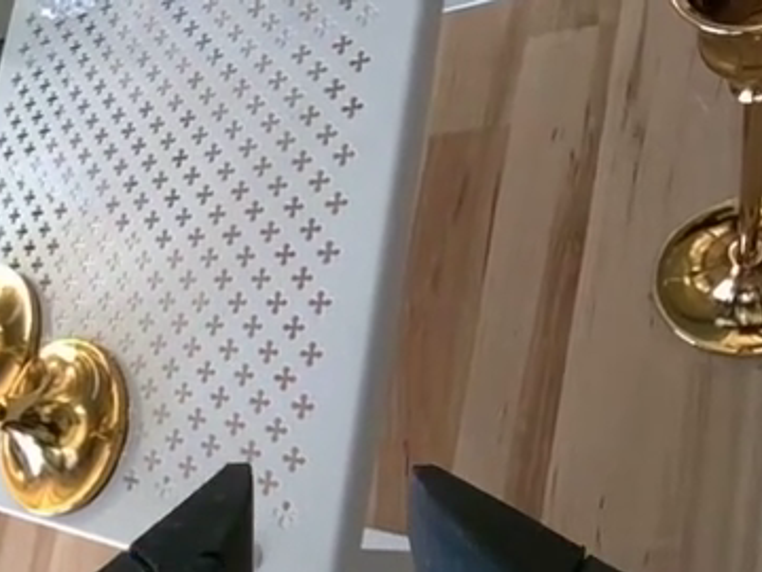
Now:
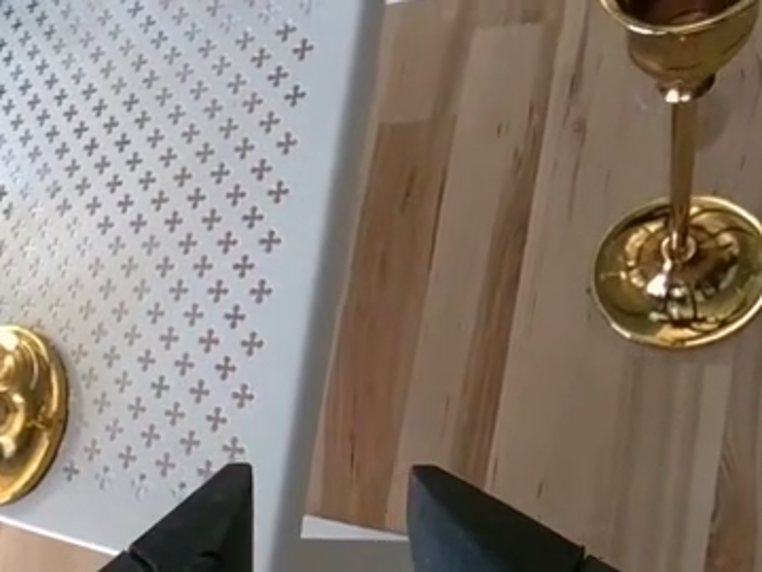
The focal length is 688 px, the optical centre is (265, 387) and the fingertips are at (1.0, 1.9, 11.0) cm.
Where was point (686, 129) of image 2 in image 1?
[760, 129]
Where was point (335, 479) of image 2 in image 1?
[390, 489]
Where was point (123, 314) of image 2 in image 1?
[182, 326]
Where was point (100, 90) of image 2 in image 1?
[157, 107]
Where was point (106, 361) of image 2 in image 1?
[166, 372]
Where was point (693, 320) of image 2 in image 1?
out of view
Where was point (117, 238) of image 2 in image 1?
[175, 251]
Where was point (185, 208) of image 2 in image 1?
[243, 221]
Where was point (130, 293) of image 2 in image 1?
[189, 305]
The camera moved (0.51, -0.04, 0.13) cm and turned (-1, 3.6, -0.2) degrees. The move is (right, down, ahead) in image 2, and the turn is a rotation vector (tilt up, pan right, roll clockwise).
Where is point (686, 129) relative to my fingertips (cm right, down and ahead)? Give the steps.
Match in image 1: (760, 129)
Lens distortion: small, but the parallax is too slight for a reliable depth
Depth ≈ 18.6 cm
Right of the camera ≈ 11.6 cm
Down from the camera ≈ -7.1 cm
Offset = (right, down, depth) - fingertips = (11.6, -7.1, 18.6) - (1.0, 1.9, 11.0) = (10.6, -9.0, 7.6) cm
Is that point where the fingertips would close? no
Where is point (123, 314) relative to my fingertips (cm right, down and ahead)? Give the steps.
Match in image 1: (182, 326)
Lens distortion: small
Without the rotation = (182, 326) rotated by (1, -3.6, 0.2) degrees = (138, 313)
Disparity in x = 138 - 123 = 15 px
Pixels from centre = 138 - 265 = -127 px
Depth = (focal length * move right - pixels from centre * move ahead) / disparity = (688 * 0.51 - (-127) * 0.13) / 15 = (350.88 - (-16.51)) / 15 = 367.39 / 15 = 24.5 cm
Right of the camera = (x - centre x) * depth / focal length = (123 - 265) * 24.5 / 688 = -5.1 cm
Down from the camera = (y - centre y) * depth / focal length = (314 - 387) * 24.5 / 688 = -2.6 cm
Offset = (right, down, depth) - fingertips = (-5.1, -2.6, 24.5) - (1.0, 1.9, 11.0) = (-6.1, -4.5, 13.5) cm
Is that point where the fingertips would close? no
